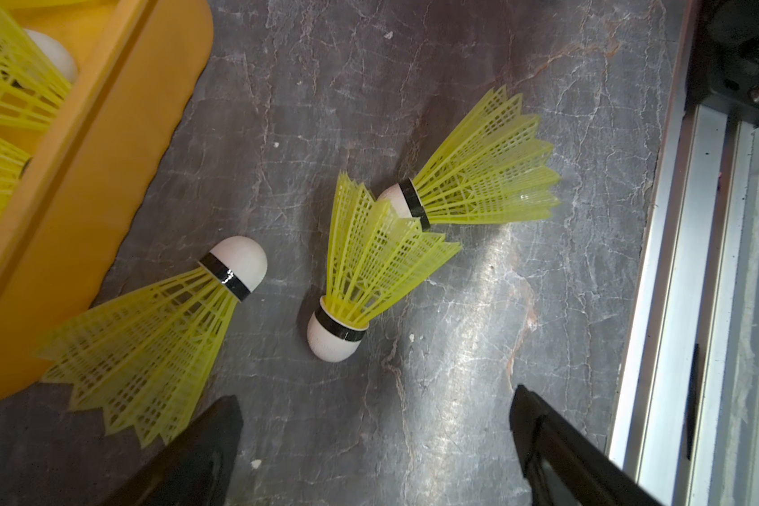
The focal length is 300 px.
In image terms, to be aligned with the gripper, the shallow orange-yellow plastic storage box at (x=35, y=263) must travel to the right.
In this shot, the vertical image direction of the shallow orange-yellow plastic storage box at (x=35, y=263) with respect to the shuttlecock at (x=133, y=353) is up.
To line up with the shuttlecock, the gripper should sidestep left.
